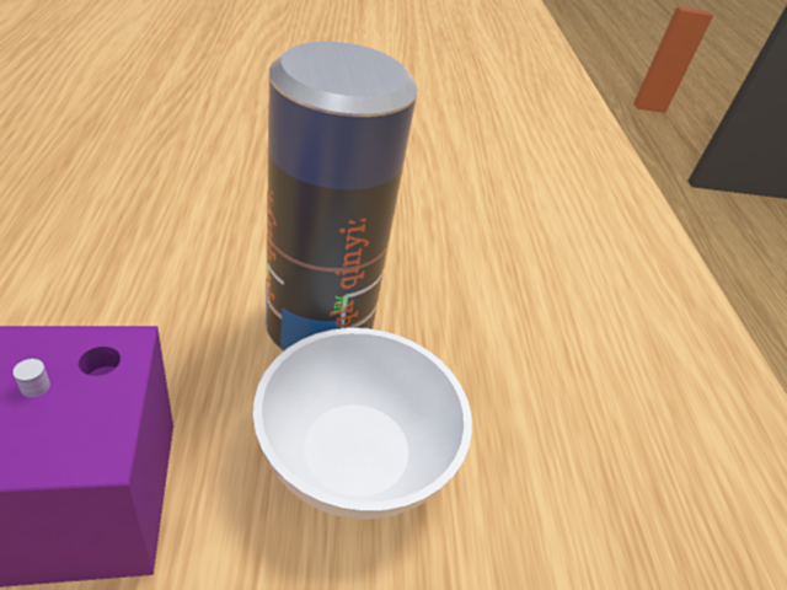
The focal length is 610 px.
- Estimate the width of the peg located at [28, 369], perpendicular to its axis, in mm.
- 8 millimeters
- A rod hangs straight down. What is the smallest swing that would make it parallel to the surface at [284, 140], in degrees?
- 0°
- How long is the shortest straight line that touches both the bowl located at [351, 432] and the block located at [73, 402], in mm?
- 33 millimeters
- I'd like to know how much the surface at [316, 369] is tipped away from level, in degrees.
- 62°
